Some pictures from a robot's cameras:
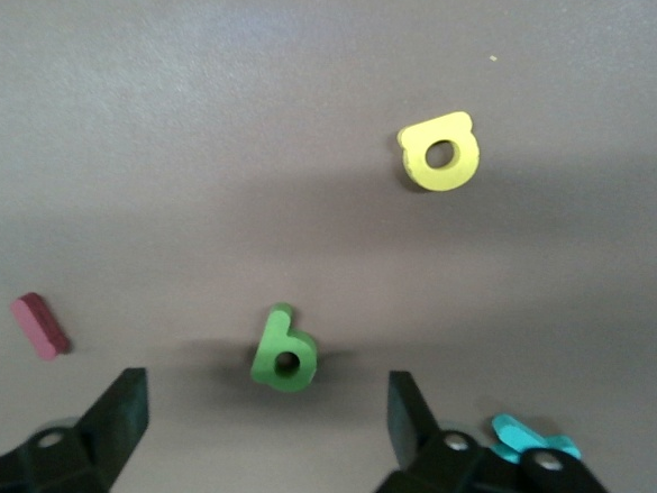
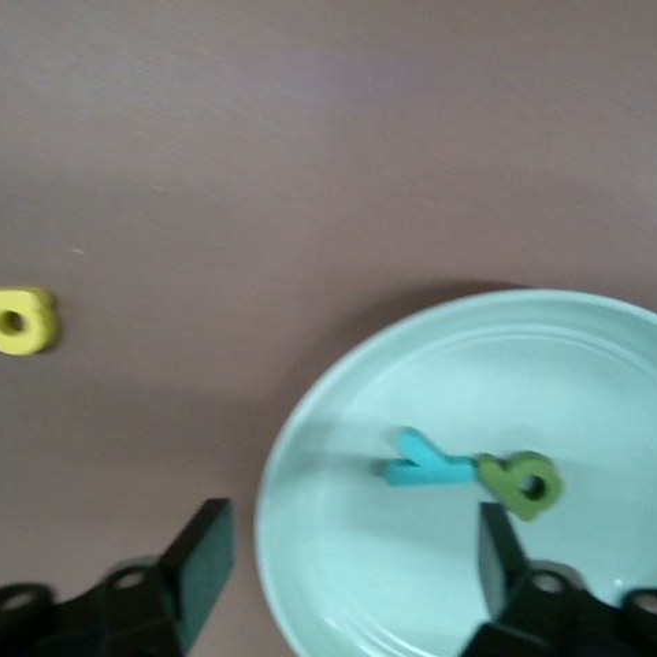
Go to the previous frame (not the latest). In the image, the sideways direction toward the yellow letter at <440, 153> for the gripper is right.
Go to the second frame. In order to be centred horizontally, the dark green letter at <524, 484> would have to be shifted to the left.
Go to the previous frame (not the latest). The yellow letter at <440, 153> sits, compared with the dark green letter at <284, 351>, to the right in the photo.
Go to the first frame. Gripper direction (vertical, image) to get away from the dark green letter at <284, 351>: down.
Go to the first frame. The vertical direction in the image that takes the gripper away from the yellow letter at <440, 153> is down.
